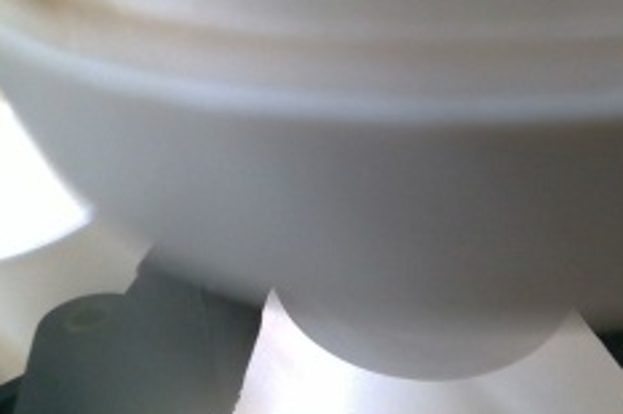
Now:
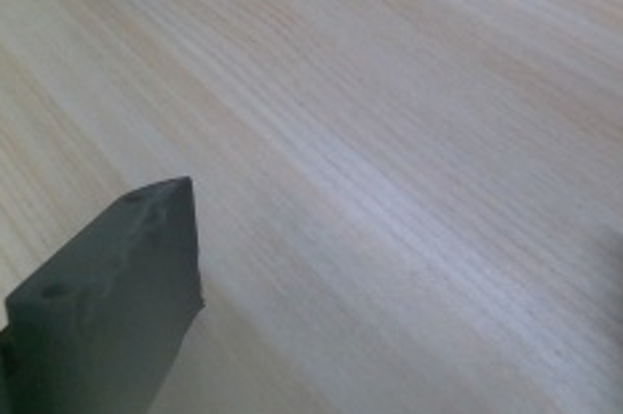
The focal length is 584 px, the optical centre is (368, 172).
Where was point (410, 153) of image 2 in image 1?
out of view
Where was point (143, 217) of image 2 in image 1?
on the gripper
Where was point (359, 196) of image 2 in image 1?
out of view
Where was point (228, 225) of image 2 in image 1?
out of view
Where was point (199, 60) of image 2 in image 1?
out of view
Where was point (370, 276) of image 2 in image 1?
out of view
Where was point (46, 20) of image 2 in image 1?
out of view
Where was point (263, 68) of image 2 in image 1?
out of view
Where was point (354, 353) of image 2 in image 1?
out of view
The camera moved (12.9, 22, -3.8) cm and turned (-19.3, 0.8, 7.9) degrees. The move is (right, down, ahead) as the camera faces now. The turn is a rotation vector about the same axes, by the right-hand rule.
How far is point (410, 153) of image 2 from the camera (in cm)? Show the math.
Match in image 1: out of view, so can't triangulate
Estimated depth ≈ 12.6 cm
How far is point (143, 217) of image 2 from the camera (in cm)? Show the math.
Match in image 1: it moves with the camera, so can't triangulate
Estimated depth ≈ 7.8 cm
